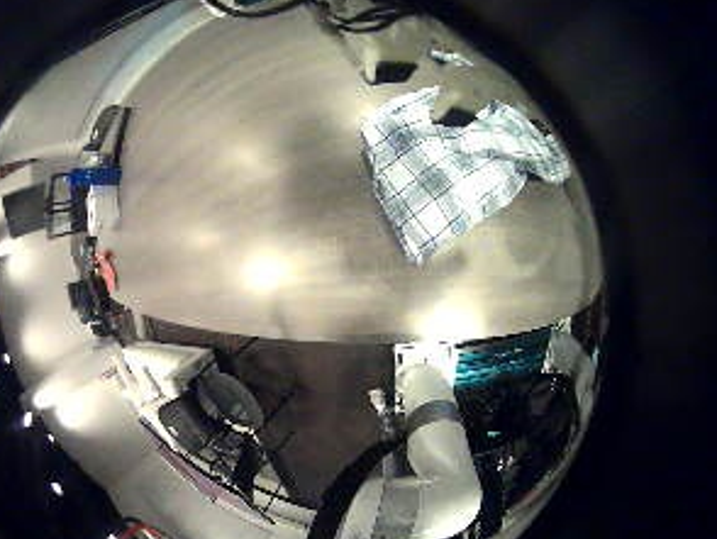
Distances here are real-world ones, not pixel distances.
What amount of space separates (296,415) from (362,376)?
79.3 cm

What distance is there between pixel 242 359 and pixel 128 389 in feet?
6.43

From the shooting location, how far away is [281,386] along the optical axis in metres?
1.19

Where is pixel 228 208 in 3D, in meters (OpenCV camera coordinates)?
(-0.217, -0.122, 0.266)

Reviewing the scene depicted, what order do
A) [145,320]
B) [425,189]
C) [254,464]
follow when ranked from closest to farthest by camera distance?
[425,189], [254,464], [145,320]

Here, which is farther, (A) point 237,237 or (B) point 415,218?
(A) point 237,237

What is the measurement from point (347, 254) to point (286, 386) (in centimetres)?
141.8

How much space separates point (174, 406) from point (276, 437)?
1.34 metres

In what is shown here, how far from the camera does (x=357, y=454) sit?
1265 mm

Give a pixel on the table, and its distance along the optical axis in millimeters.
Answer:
[235,203], 265 millimeters

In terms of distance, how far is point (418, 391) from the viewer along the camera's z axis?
288 mm

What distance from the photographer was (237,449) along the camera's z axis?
0.64 m

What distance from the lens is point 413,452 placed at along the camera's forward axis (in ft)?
0.60

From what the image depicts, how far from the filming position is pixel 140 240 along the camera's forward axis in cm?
28.6

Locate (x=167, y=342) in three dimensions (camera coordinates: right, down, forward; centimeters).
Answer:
(-225.3, 82.6, 124.8)

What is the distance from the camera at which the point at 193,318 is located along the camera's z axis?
304 mm

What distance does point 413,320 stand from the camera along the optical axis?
275 millimetres

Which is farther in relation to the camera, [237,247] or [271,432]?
[271,432]
